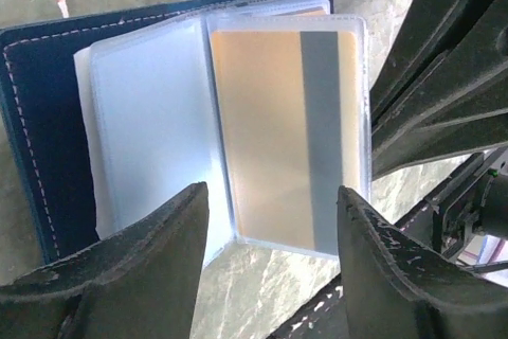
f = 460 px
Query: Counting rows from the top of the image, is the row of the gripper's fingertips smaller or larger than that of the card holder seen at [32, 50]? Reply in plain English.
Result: The row number is larger for the gripper's fingertips.
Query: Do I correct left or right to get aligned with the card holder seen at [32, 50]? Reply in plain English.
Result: To bring the tool in line with the card holder seen at [32, 50], nudge it left.
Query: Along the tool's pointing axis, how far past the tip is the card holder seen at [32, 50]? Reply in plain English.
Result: Along where the gripper points, the separation between its tips and the card holder seen at [32, 50] is 1.9cm.
